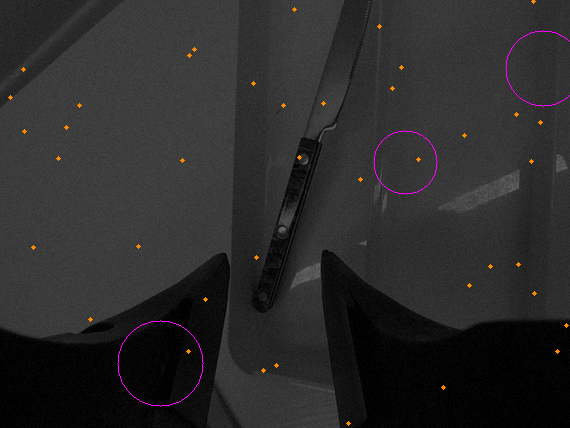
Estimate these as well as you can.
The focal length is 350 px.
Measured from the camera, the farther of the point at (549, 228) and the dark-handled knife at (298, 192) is the dark-handled knife at (298, 192).
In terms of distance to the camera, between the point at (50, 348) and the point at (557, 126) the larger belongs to the point at (557, 126).
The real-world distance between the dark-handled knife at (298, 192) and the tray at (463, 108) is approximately 10.7 cm.
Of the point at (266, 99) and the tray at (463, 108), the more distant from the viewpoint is the point at (266, 99).
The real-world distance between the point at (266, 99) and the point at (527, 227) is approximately 17.9 cm.
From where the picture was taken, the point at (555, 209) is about 17.9 cm away.
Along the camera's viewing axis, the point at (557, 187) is 17.9 cm out.
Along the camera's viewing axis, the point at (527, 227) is 18.4 cm out.
